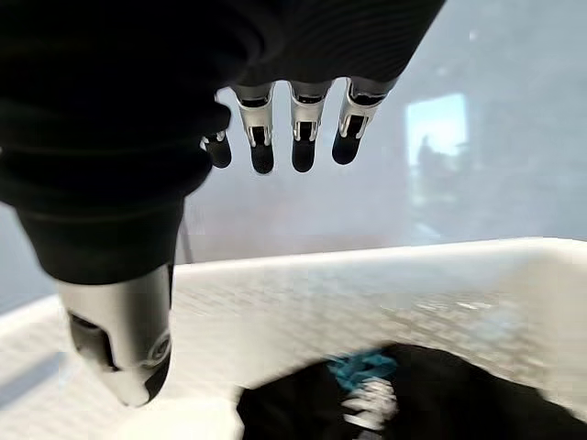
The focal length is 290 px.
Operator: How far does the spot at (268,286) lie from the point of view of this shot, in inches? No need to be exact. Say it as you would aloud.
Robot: ten inches
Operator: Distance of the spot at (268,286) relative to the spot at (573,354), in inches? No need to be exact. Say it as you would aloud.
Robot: nine inches
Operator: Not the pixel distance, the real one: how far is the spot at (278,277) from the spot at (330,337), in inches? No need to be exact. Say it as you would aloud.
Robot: three inches
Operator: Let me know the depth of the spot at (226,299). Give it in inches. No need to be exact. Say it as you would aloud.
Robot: eleven inches
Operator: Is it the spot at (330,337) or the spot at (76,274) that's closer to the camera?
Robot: the spot at (76,274)
